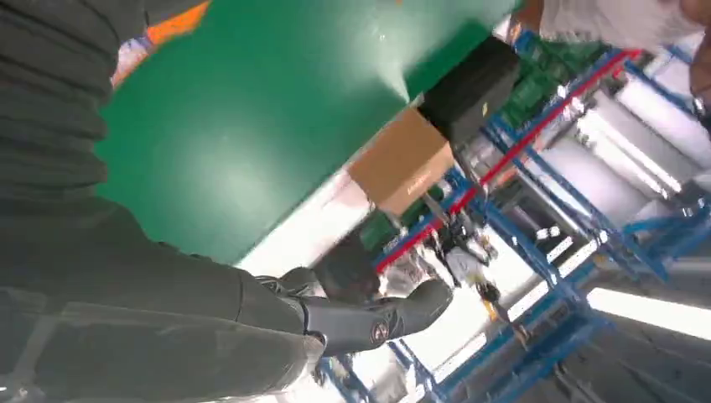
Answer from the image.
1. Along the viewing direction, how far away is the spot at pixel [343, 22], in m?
0.437 metres.
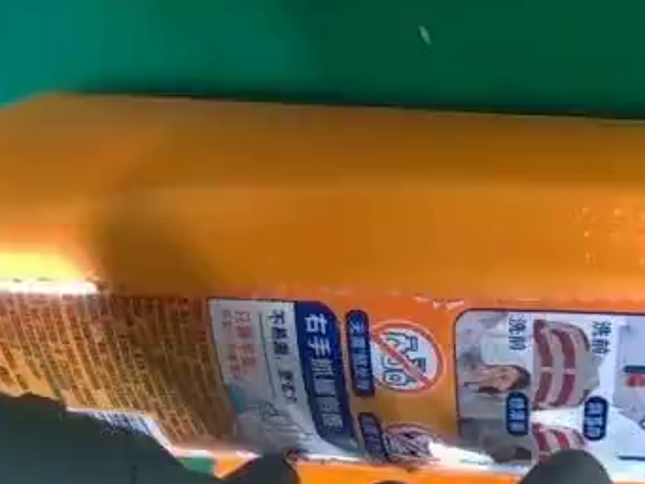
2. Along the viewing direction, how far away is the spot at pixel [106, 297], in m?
0.183 metres.
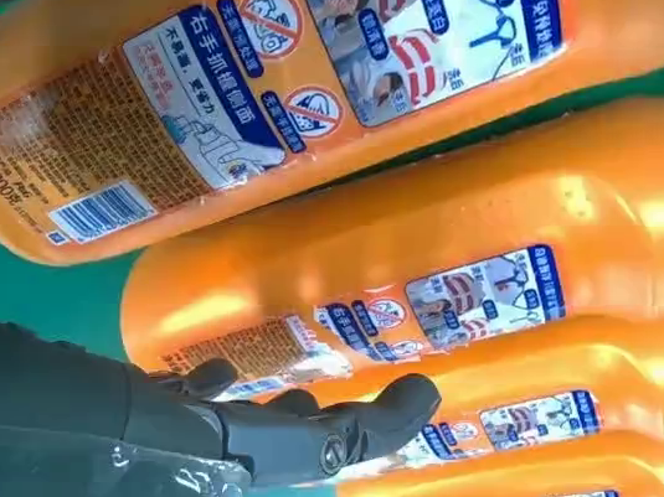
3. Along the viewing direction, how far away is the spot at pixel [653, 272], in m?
0.181 metres.
